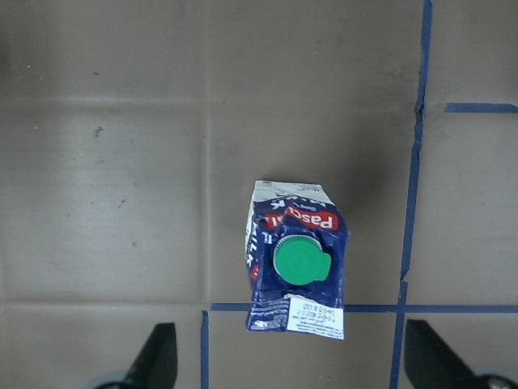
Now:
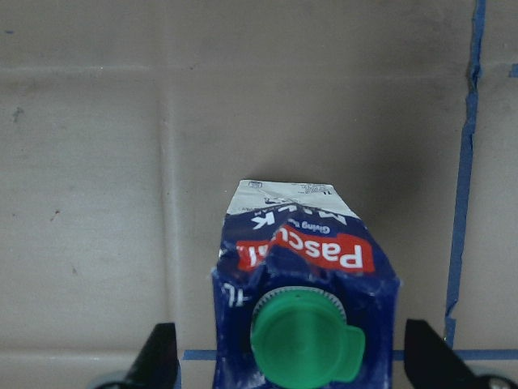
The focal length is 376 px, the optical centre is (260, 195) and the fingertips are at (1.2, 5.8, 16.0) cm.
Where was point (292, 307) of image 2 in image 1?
[296, 244]
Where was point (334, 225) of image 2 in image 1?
[318, 207]
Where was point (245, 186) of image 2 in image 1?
[261, 185]
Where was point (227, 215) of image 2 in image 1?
[254, 201]
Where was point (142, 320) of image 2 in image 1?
[182, 280]
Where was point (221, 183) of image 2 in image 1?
[242, 182]
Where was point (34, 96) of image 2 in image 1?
[111, 118]
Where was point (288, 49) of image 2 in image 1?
[292, 90]
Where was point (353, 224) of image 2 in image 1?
[329, 207]
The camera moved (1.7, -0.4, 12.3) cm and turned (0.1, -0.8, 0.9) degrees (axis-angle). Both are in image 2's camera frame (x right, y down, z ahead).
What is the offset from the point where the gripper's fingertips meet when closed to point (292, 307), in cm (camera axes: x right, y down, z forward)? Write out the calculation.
In image 1: (296, 244)
Lens distortion: small
Without the rotation = (296, 244) rotated by (-0.1, 0.8, -0.9) degrees = (302, 244)
Shift in y = 244 - 307 = -63 px
Pixels from centre = 244 - 195 = 49 px
Depth = (focal length · move down - pixels from centre · move ahead) / shift = (376 · (-0.4) - 49 · 12.3) / (-63) = (-150.4 - 602.7) / (-63) = -753.1 / (-63) = 12.0 cm
Right of the camera = (x - centre x) · depth / focal length = (292 - 260) · 12.0 / 376 = 1.0 cm
Down from the camera = (y - centre y) · depth / focal length = (307 - 195) · 12.0 / 376 = 3.6 cm
Offset = (right, down, depth) - fingertips = (1.0, 3.6, 12.0) - (1.2, 5.8, 16.0) = (-0.2, -2.2, -4.0) cm
Between the fingers? no
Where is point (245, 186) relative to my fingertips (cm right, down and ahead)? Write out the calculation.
In image 1: (261, 185)
Lens distortion: small
Without the rotation = (261, 185) rotated by (-0.1, 0.8, -0.9) degrees = (266, 186)
Shift in x = 266 - 245 = 21 px
Pixels from centre = 266 - 260 = 6 px
Depth = (focal length · move right - pixels from centre · move ahead) / shift = (376 · 1.7 - 6 · 12.3) / 21 = (639.2 - 73.8) / 21 = 565.4 / 21 = 26.9 cm
Right of the camera = (x - centre x) · depth / focal length = (245 - 260) · 26.9 / 376 = -1.1 cm
Down from the camera = (y - centre y) · depth / focal length = (186 - 195) · 26.9 / 376 = -0.6 cm
Offset = (right, down, depth) - fingertips = (-1.1, -0.6, 26.9) - (1.2, 5.8, 16.0) = (-2.3, -6.4, 10.9) cm
Between the fingers? no
